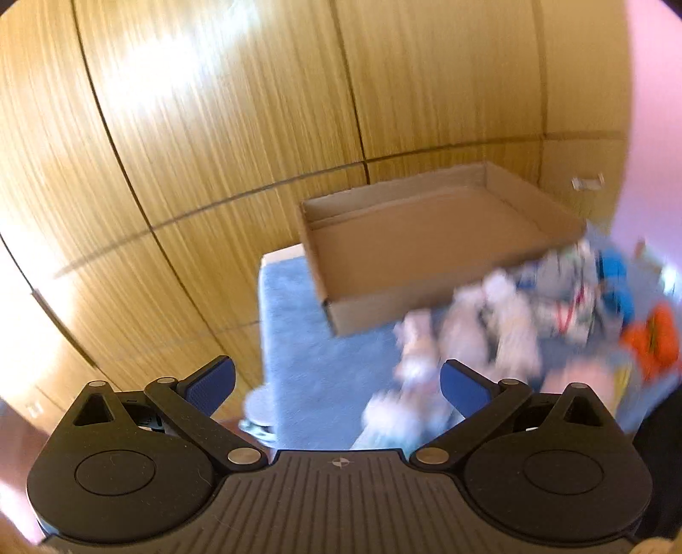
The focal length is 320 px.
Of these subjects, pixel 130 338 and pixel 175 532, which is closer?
pixel 175 532

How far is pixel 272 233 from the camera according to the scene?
46.1 centimetres

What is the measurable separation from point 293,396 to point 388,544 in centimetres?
24.5

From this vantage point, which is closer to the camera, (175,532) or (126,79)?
(175,532)

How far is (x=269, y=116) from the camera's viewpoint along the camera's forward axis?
14.16 inches

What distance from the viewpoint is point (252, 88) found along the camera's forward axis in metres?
0.332

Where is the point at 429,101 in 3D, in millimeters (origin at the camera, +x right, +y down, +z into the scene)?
(130, -273, 399)

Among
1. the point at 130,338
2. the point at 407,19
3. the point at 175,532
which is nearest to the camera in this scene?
the point at 175,532

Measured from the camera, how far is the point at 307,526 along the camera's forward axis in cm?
4.1

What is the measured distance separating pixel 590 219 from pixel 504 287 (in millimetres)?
682

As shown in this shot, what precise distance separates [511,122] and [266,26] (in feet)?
1.391

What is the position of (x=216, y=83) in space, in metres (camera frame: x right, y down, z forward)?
(-0.156, -0.253, 0.314)

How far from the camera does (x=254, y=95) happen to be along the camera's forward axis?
0.338 meters

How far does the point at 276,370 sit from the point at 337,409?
0.076m

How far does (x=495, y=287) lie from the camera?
0.894ft

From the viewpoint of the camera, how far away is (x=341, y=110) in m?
0.382

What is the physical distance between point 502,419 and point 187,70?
440mm

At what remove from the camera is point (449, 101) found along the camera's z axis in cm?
40.4

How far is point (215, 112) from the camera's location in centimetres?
33.7

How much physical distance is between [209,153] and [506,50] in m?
0.494

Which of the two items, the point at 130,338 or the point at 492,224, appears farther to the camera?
the point at 130,338

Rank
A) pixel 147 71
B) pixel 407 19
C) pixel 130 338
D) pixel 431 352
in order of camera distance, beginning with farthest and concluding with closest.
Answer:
pixel 130 338 > pixel 407 19 > pixel 147 71 > pixel 431 352

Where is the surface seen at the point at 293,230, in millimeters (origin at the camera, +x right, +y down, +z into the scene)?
(-72, -85, 467)
